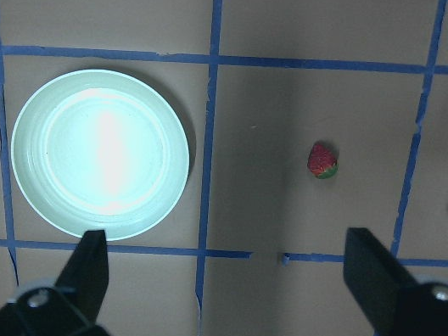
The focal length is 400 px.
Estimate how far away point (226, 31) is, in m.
0.428
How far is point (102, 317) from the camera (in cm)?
52.1
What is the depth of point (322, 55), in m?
0.433
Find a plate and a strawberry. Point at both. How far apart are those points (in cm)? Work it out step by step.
Plate: at (100, 158), depth ≈ 46.0 cm
Strawberry: at (322, 161), depth ≈ 43.9 cm
Offset across the image ≈ 25.1 cm
Depth offset = 46.0 − 43.9 = 2.1 cm
Straight-line distance = √(offset across the image² + depth offset²) = √(25.1² + 2.1²) = 25.2 cm
